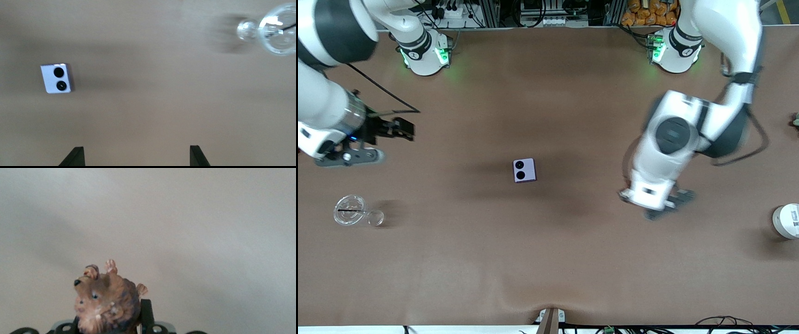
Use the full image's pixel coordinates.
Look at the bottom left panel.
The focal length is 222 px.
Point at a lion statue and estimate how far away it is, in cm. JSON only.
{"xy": [107, 309], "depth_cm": 10.2}
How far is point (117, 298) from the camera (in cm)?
10.6
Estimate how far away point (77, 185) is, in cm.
36.5
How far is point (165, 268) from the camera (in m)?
0.366
